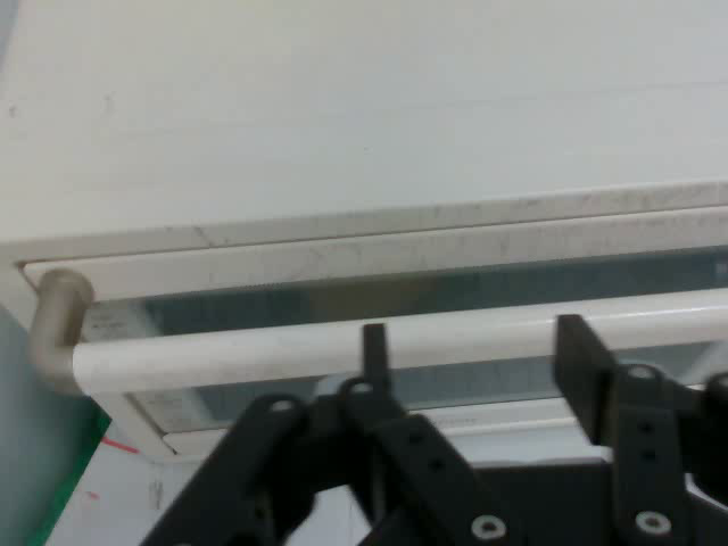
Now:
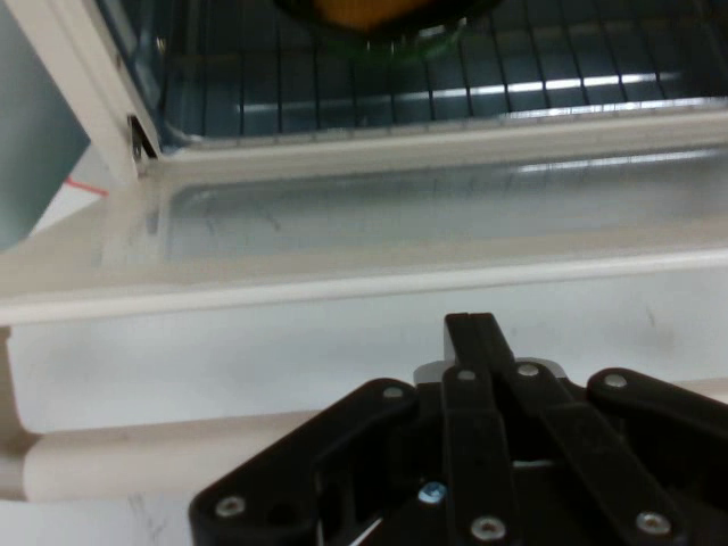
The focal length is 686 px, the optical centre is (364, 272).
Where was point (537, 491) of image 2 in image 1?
on the gripper
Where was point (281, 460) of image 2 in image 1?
on the gripper
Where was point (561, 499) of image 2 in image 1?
on the gripper
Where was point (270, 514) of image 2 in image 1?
on the gripper
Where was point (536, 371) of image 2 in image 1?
on the gripper
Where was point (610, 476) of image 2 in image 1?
on the gripper
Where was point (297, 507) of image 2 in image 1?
on the gripper
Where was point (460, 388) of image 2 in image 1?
on the gripper
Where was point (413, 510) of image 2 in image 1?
on the gripper
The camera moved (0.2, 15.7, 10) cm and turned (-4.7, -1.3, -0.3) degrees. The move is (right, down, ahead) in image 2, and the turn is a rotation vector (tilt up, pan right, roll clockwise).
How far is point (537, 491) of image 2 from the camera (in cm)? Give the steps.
Match in image 1: it moves with the camera, so can't triangulate
Estimated depth ≈ 11.4 cm
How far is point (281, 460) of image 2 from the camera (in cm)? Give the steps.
Match in image 1: it moves with the camera, so can't triangulate
Estimated depth ≈ 11.9 cm
